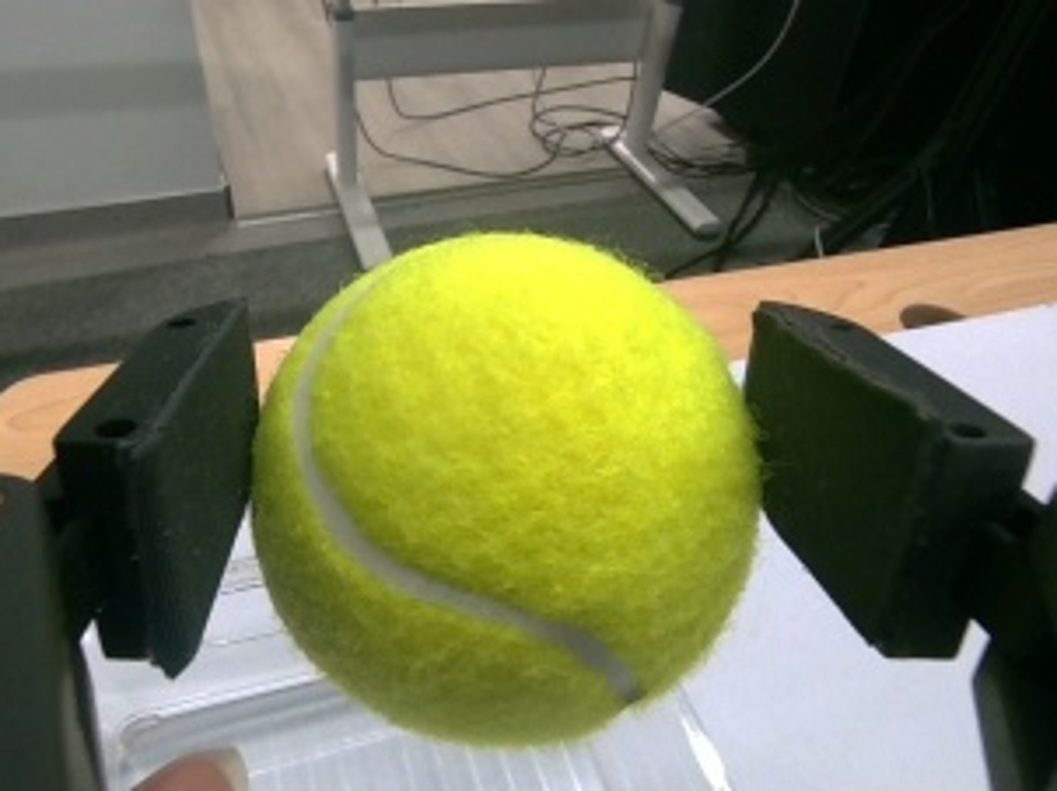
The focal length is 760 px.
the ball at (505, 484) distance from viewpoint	2.7 inches
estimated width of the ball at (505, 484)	2.1 inches
